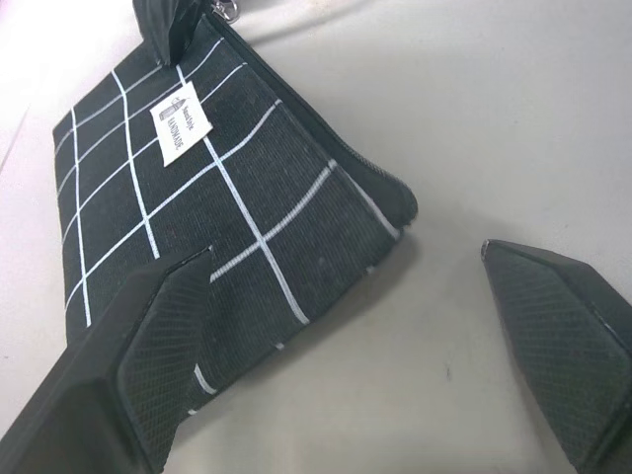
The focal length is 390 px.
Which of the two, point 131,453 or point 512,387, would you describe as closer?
point 131,453

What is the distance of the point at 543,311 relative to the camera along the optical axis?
74 millimetres

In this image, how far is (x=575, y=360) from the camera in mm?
66

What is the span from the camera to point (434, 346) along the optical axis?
0.10 m

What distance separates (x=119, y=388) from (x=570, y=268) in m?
0.08

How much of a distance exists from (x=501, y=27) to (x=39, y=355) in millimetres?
215

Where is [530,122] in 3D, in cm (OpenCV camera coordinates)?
(5.9, -3.1, 10.7)

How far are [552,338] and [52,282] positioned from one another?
0.20 meters

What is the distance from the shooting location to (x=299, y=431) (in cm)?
10.0

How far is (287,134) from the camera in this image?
0.406ft

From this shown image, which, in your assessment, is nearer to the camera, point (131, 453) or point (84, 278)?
point (131, 453)

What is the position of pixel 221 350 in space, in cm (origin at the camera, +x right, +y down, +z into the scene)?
(-2.6, 3.1, 10.5)

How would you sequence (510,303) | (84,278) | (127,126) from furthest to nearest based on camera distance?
1. (127,126)
2. (84,278)
3. (510,303)

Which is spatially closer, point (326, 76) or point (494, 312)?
point (494, 312)

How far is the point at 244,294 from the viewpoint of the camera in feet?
0.36

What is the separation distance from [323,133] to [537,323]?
2.98 inches

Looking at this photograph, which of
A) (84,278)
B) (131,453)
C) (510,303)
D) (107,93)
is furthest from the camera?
(107,93)

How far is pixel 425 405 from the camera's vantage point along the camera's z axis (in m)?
0.09

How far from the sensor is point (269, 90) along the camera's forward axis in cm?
14.0

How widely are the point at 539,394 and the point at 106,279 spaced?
0.14m

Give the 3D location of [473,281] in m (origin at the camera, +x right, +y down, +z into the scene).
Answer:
(0.039, 0.012, 0.098)

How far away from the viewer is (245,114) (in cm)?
14.1

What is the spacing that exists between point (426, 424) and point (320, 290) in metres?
0.04
